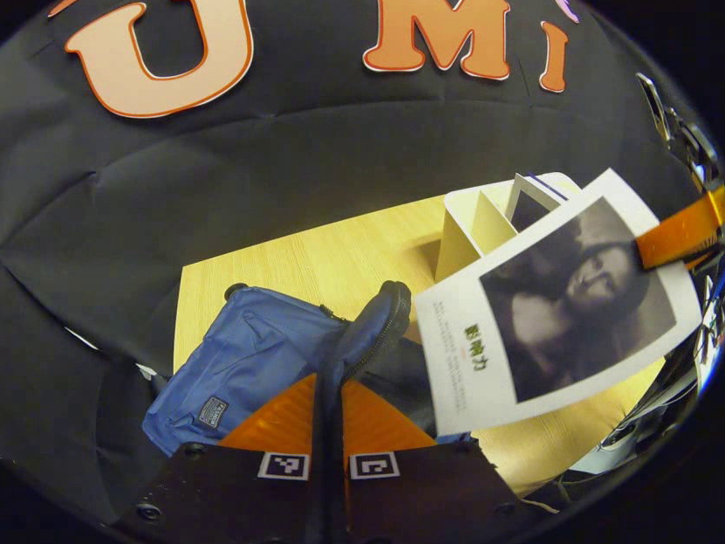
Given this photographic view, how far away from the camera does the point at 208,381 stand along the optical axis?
0.957 feet

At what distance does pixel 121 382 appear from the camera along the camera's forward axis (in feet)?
1.428

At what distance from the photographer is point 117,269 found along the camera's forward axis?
1.433 ft

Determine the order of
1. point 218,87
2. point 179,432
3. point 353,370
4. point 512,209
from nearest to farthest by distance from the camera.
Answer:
1. point 353,370
2. point 179,432
3. point 218,87
4. point 512,209

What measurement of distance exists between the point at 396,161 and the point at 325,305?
37.1cm

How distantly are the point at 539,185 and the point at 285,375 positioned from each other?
47.0 cm

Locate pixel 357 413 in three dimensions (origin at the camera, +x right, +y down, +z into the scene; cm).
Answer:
(0.0, 6.6, 10.2)

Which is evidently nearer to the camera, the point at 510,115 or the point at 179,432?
the point at 179,432

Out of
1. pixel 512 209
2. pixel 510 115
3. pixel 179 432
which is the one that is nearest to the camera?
pixel 179 432

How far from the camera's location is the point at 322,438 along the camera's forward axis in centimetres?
8.3

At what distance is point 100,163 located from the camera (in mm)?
288

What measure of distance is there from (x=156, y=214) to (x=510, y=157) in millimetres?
899

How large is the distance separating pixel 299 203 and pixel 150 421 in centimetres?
53.6

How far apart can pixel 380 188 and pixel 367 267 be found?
213 millimetres

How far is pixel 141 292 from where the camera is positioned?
514 mm

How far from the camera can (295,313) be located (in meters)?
0.370

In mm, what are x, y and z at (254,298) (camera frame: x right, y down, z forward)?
(-152, 43, 371)

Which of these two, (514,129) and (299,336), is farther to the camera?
(514,129)

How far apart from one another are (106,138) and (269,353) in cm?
48.8

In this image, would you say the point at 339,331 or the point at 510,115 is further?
the point at 510,115

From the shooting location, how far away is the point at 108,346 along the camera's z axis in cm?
46.0

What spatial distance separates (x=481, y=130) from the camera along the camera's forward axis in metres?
0.540

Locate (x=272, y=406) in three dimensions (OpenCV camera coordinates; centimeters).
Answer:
(-3.6, 6.6, 10.2)
